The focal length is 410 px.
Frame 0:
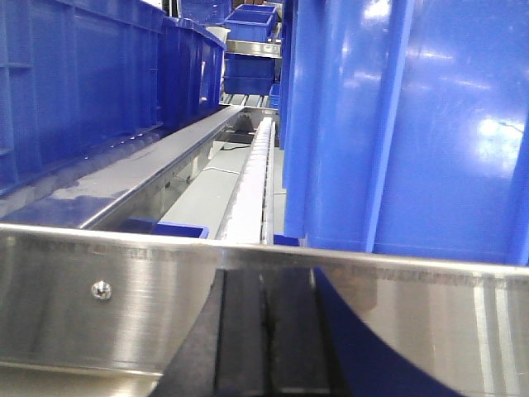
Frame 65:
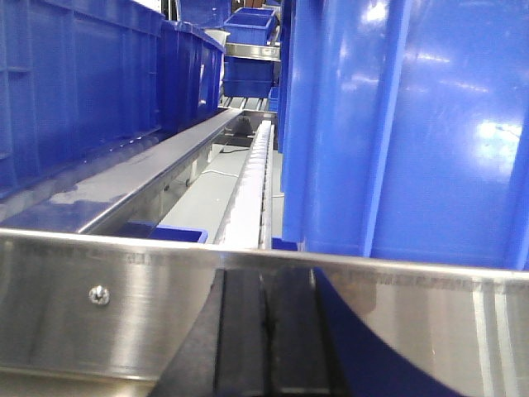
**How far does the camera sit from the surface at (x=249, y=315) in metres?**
That's 0.088 m.

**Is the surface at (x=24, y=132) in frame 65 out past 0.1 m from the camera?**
Yes

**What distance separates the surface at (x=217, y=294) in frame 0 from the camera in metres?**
Roughly 0.096 m from the viewpoint.

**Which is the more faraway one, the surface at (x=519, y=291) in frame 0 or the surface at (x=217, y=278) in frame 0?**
The more distant is the surface at (x=519, y=291) in frame 0.

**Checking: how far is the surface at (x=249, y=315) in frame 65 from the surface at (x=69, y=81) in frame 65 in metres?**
Somewhere around 0.331 m.

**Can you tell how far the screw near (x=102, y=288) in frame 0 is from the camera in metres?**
It's roughly 0.195 m from the lens.

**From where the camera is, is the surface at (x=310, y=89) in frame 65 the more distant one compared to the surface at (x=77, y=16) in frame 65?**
No

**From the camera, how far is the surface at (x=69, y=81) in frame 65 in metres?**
0.351 m, roughly.

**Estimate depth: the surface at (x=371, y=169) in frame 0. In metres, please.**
Close to 0.191 m.

